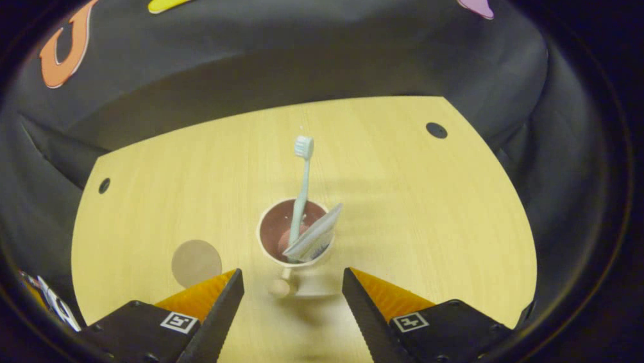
Say the depth of the spot at pixel (453, 236). (in m)
0.267
how far between the desktop located at (408, 216) and the spot at pixel (151, 233)
(in m)
0.404
What distance is the desktop located at (408, 216) from the camera at in m?
0.288
How far is the spot at pixel (238, 78) from the spot at pixel (340, 132) in m?
0.227
What is the distance between the spot at pixel (453, 236) and the spot at pixel (148, 74), measured point to point in m?
0.618
